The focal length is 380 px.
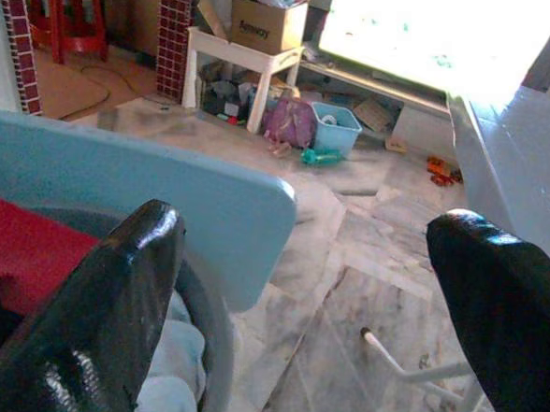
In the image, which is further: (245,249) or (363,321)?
(363,321)

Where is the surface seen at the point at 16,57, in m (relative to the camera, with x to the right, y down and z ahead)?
(-0.764, -0.440, 1.104)

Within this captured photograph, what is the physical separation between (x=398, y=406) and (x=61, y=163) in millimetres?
907

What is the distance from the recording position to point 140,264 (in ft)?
0.240

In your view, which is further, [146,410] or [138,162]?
[138,162]

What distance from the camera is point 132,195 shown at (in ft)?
1.339

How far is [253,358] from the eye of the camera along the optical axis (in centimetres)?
93.2

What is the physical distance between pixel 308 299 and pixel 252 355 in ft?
0.821

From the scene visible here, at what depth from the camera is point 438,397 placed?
0.949m

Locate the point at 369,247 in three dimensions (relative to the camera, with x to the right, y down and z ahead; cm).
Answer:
(34.4, 15.0, 136.6)

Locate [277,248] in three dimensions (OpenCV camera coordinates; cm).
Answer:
(0.3, 4.7, 42.1)

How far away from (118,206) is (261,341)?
2.209ft

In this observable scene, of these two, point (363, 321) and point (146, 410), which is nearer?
point (146, 410)

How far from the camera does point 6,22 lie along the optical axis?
105.1 centimetres

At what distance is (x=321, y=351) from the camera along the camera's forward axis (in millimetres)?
981

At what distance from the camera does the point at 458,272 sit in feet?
0.282

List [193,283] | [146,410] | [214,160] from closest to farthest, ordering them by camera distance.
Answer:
[146,410] → [193,283] → [214,160]

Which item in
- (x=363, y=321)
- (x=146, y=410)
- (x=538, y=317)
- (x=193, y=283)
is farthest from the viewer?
(x=363, y=321)

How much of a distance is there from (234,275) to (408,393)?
2.433 ft

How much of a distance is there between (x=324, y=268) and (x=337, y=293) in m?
0.104

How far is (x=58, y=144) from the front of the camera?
0.393 meters

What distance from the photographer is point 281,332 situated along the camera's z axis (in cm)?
100.4

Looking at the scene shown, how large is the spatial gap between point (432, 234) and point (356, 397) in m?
0.941
